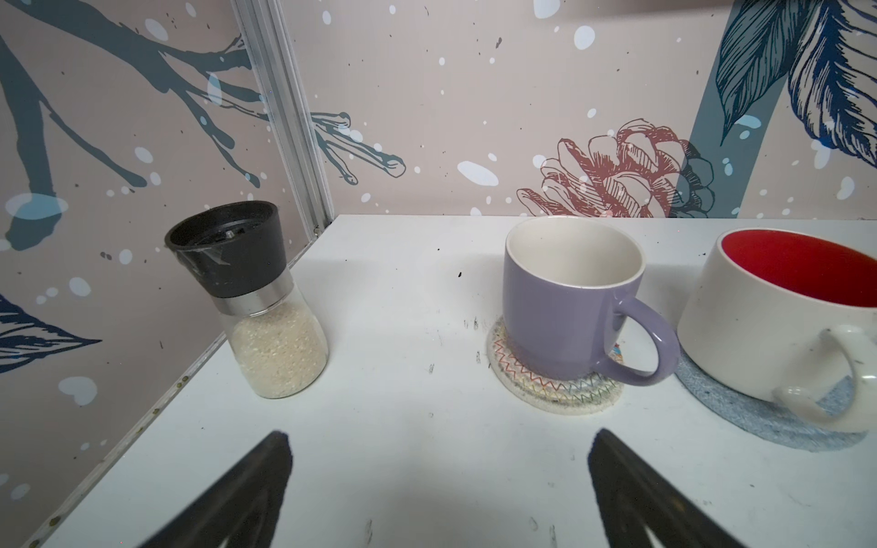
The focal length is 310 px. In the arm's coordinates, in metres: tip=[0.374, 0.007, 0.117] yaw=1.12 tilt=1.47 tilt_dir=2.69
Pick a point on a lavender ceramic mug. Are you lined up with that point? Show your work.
Lavender ceramic mug: pixel (573, 263)
Spot straight below the gripper: below the picture
Error right in the picture: about 0.109 m
Error up in the picture: about 0.155 m
Picture right, in the arm's axes = (cos(yaw), sin(yaw)) = (cos(1.12), sin(1.12)) = (0.436, 0.900)
Picture up, in the arm's axes = (-sin(yaw), cos(yaw)) = (-0.900, 0.436)
Move = error right * picture right + error up * picture up = 0.109 * (0.436, 0.900) + 0.155 * (-0.900, 0.436) = (-0.092, 0.166) m
New position = tip + move = (0.374, 0.007) + (-0.092, 0.166) = (0.282, 0.173) m
Distance to move = sqrt((-0.092)^2 + 0.166^2) = 0.190 m
Lined up (within 0.02 m)? 0.190 >= 0.02, so no
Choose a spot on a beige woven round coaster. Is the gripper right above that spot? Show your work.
Beige woven round coaster: pixel (583, 396)
Spot straight below the gripper: below the picture
Error right in the picture: about 0.099 m
Error up in the picture: about 0.083 m
Picture right, in the arm's axes = (cos(yaw), sin(yaw)) = (cos(1.12), sin(1.12)) = (0.436, 0.900)
Picture up, in the arm's axes = (-sin(yaw), cos(yaw)) = (-0.900, 0.436)
Move = error right * picture right + error up * picture up = 0.099 * (0.436, 0.900) + 0.083 * (-0.900, 0.436) = (-0.032, 0.125) m
New position = tip + move = (0.374, 0.007) + (-0.032, 0.125) = (0.342, 0.132) m
Distance to move = sqrt((-0.032)^2 + 0.125^2) = 0.129 m
Lined up (within 0.02 m)? 0.129 >= 0.02, so no
